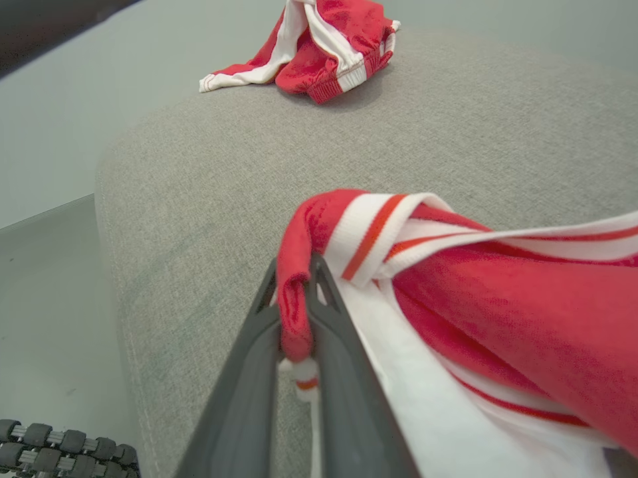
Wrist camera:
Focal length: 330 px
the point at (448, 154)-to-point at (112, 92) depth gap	16 inches.
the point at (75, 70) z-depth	22 inches.
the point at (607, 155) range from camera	9 inches.
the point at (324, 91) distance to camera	11 inches.
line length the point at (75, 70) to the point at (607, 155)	31 inches.
